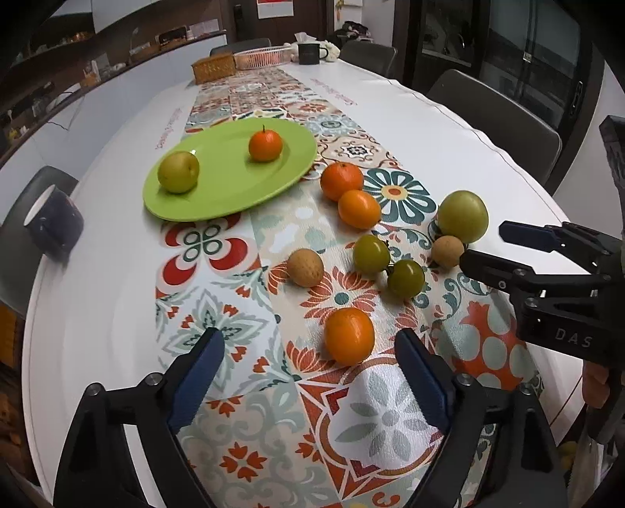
the green plate at x=218, y=195 range from camera: 0.23 metres
the small orange at x=265, y=146 z-depth: 0.24 metres
distance between the brown fruit at x=448, y=250 and the yellow-green pear at x=178, y=171: 0.26 metres
depth of the yellow-green pear at x=178, y=171: 0.21 metres
the large green pear at x=462, y=215 camera distance: 0.17 metres
measured depth of the brown fruit at x=448, y=250: 0.17 metres
measured depth of point x=186, y=266: 0.19 metres
